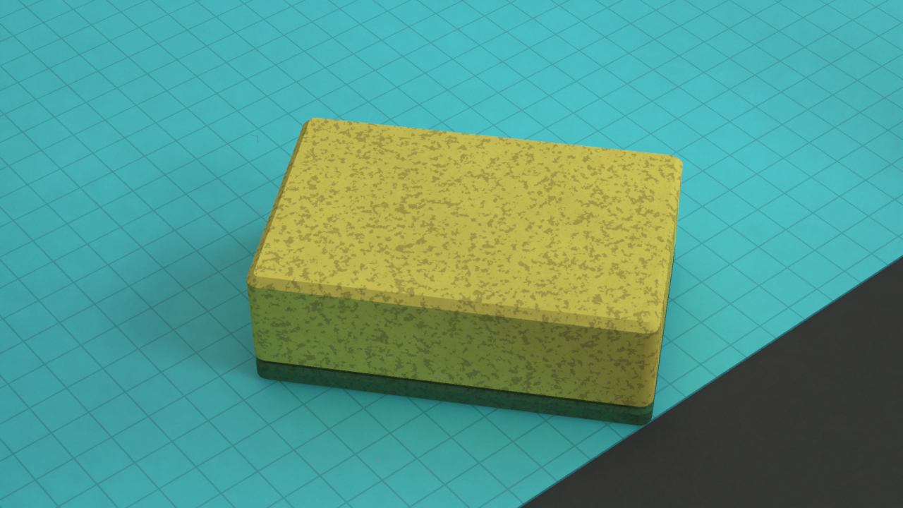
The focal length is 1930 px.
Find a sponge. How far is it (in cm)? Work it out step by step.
Location: (468, 270)
Opposite edges: (260, 241), (669, 292)
Apparent span = sqrt((669 - 260)^2 + (292 - 241)^2) = 412 px
True span ≈ 10.3 cm
Depth = focal length * true span / apparent span = 1930 * 10.3 / 412 = 48.2 cm
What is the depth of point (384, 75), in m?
0.596
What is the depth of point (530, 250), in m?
0.485
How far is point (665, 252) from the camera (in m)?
0.485
